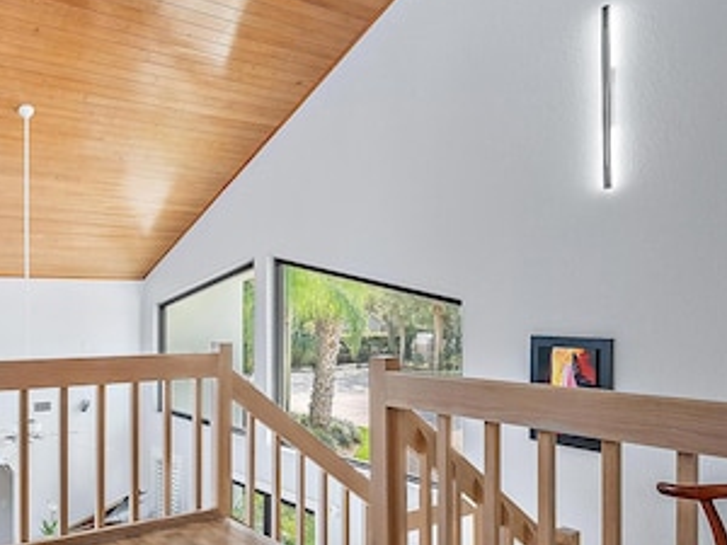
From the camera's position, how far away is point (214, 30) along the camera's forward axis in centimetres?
462

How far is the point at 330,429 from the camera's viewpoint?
5.64 meters

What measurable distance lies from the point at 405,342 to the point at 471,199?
1.06 meters

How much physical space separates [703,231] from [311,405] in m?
3.06

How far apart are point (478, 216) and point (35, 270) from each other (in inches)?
168

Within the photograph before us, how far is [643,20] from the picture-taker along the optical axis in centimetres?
392

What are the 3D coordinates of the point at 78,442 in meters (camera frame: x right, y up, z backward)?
(-2.95, -1.76, -7.26)

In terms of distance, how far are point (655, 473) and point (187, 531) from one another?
217 centimetres

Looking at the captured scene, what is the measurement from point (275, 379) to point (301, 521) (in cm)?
249

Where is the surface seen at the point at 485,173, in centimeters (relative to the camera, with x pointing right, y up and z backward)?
(64, 54, -443)

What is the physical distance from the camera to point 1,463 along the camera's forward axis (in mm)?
6911

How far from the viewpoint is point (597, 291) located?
400cm

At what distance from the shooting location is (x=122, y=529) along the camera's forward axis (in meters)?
3.12

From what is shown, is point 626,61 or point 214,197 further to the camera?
point 214,197

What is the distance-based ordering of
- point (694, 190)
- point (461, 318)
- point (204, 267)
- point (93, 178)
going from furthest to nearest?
point (204, 267) > point (93, 178) > point (461, 318) > point (694, 190)

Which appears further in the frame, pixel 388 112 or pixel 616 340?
pixel 388 112

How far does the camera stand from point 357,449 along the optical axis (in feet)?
17.8

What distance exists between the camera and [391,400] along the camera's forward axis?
2604mm

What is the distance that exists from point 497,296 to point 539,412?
225 cm

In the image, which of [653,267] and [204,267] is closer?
[653,267]

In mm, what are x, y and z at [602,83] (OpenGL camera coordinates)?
(1105, 897, -4018)

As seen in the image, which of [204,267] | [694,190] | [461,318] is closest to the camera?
[694,190]

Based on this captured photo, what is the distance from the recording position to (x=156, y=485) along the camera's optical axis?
24.5ft
